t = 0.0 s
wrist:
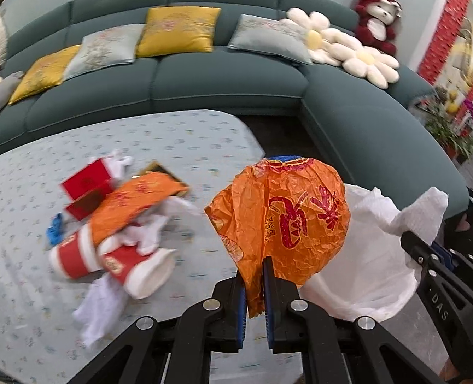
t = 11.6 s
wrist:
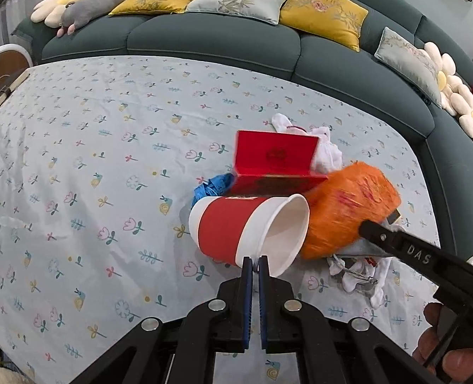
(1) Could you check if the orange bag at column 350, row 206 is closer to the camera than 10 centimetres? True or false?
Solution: false
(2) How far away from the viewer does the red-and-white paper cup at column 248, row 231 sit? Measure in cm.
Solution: about 13.8 centimetres
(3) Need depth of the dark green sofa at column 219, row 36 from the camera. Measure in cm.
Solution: about 65.2 centimetres
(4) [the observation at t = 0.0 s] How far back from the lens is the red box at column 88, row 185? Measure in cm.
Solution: about 30.0 centimetres
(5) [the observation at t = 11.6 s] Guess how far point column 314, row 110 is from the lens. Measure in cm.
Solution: about 34.8 centimetres
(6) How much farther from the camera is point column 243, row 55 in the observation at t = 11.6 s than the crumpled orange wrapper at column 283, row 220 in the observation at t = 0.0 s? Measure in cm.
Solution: 54.9 centimetres
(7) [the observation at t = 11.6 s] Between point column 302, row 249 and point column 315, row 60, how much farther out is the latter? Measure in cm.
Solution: about 46.9 centimetres
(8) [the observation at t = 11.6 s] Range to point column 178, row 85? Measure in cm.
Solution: about 33.3 centimetres
